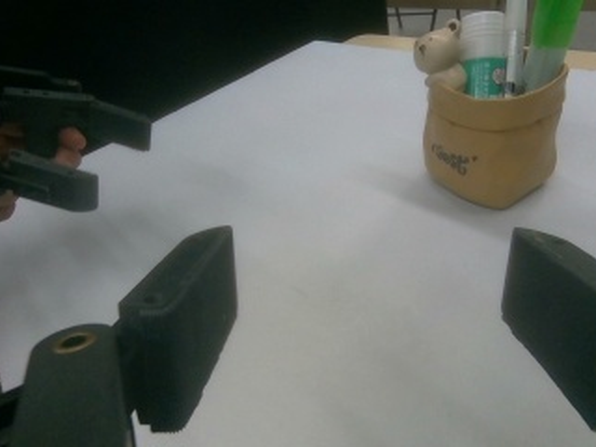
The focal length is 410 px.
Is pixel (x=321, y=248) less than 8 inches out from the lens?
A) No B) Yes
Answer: A)
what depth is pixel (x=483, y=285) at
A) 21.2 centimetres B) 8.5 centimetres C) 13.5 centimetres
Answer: A)
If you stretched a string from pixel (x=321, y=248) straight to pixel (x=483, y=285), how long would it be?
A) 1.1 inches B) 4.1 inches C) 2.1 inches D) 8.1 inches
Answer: B)
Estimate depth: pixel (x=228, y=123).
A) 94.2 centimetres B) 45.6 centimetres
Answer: B)
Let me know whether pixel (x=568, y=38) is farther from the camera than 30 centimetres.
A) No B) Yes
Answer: A)
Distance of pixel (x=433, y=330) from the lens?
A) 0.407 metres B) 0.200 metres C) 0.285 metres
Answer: B)
